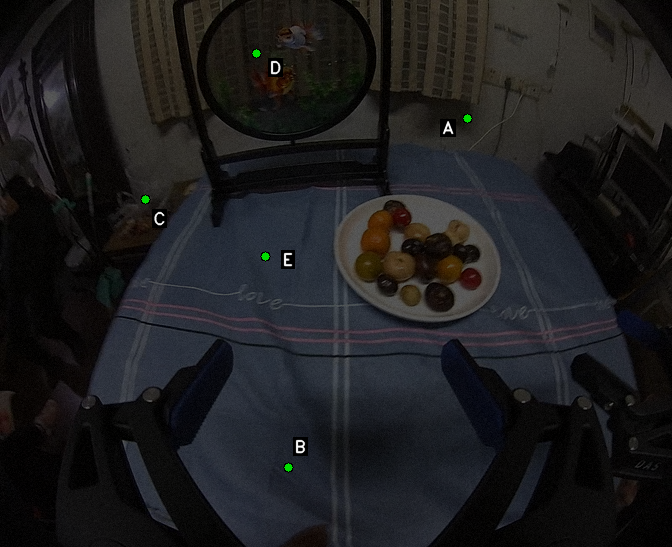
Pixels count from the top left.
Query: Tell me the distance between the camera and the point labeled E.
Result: 402mm
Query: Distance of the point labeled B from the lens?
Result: 208mm
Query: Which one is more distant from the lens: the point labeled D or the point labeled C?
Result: the point labeled C
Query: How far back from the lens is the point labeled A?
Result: 916mm
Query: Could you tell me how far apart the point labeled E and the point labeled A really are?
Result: 1096mm
